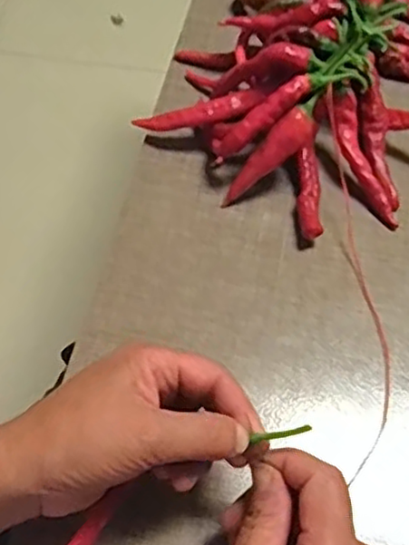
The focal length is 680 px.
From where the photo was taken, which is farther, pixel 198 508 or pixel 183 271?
pixel 183 271

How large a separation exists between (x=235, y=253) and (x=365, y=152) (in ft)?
0.375

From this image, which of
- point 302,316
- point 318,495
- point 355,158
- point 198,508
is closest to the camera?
point 318,495

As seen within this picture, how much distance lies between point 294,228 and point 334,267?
3.8 cm

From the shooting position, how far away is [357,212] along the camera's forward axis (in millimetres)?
453

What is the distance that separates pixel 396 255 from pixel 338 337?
74mm

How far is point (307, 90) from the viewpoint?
43.4 centimetres

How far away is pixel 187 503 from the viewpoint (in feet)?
1.151

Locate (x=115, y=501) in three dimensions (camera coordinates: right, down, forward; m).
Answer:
(-0.042, 0.110, 0.315)

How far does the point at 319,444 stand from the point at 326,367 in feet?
0.160

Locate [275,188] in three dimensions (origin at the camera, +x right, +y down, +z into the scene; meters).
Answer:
(0.048, -0.056, 0.467)

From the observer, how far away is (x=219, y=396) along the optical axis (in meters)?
0.309

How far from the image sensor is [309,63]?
1.462 feet

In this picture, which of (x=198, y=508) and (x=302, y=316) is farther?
(x=302, y=316)

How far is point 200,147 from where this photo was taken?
489mm

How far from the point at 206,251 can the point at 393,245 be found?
0.123 meters

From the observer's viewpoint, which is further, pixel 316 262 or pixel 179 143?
pixel 179 143

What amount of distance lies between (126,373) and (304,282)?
16.8 cm

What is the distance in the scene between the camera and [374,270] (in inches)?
17.10

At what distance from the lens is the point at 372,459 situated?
0.369 m

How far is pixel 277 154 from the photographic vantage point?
0.441 meters

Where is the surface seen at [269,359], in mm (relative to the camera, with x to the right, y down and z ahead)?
(39, 53, 399)

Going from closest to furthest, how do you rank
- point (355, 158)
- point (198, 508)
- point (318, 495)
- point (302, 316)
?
point (318, 495), point (198, 508), point (302, 316), point (355, 158)
